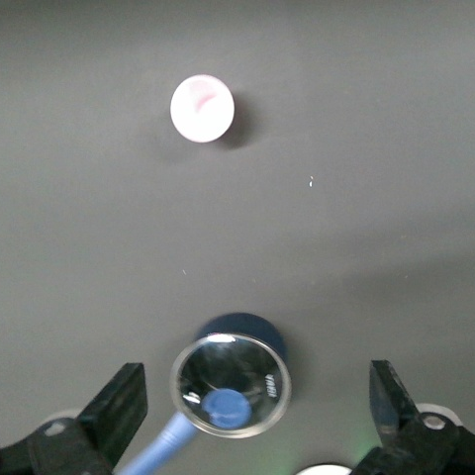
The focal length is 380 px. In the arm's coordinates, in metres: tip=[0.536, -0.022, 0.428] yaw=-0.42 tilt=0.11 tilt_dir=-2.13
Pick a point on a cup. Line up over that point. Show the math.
Cup: pixel (203, 108)
Spot straight below the gripper: (280, 226)
Offset right in the picture ≈ -0.092 m
Offset up in the picture ≈ 0.165 m
Picture right, in the arm's axes = (cos(yaw), sin(yaw)) = (cos(-0.42), sin(-0.42)) = (0.913, -0.408)
Picture up, in the arm's axes = (-sin(yaw), cos(yaw)) = (0.408, 0.913)
Move = offset right * picture right + offset up * picture up = -0.092 * (0.913, -0.408) + 0.165 * (0.408, 0.913) = (-0.017, 0.188) m
Goal = tip + move = (0.536, -0.022) + (-0.017, 0.188) = (0.519, 0.166) m
Distance to move = sqrt((-0.017)^2 + 0.188^2) = 0.189 m
Lined up already (within 0.02 m)? 0.189 >= 0.02, so no
